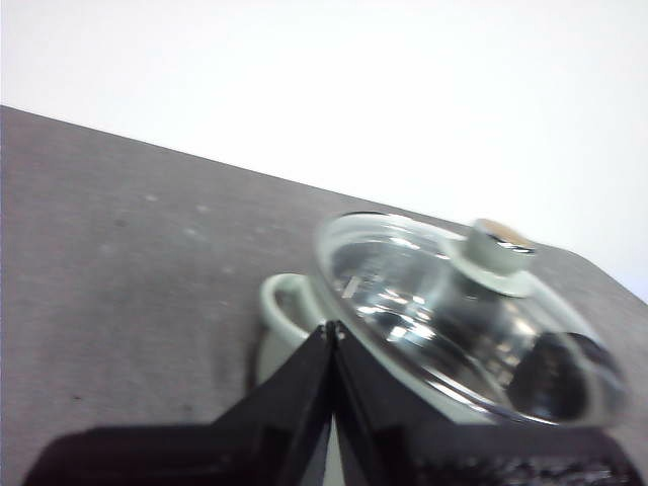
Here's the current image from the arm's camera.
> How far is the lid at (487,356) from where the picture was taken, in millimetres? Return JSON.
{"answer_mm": 424}
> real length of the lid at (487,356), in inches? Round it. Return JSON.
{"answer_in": 9}
